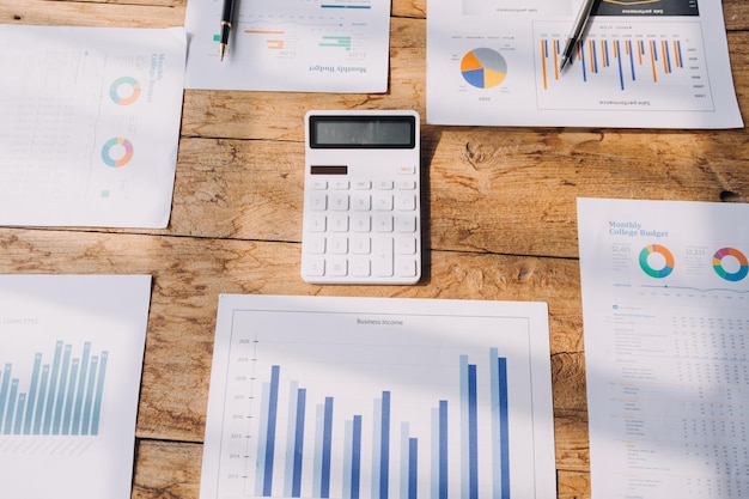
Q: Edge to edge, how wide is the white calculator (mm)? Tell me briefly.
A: Roughly 105 mm.
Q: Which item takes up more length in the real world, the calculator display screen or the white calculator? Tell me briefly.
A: I'd go with the white calculator.
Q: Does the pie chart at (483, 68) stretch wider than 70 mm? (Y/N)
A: N
